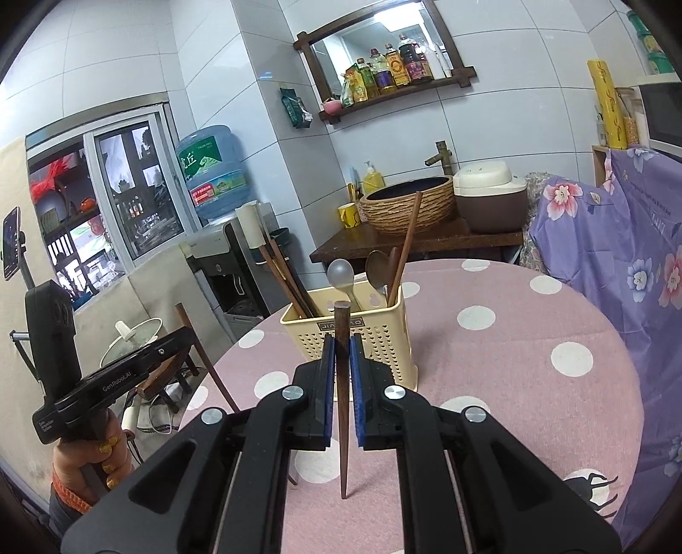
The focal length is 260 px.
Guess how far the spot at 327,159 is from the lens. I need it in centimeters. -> 119.3 cm
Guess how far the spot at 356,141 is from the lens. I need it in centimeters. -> 116.9 cm
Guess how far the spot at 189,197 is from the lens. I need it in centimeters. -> 109.7 cm
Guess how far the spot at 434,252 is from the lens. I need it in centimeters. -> 81.1 cm
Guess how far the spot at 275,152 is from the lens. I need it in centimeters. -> 94.9 cm
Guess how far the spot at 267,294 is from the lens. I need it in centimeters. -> 106.4 cm
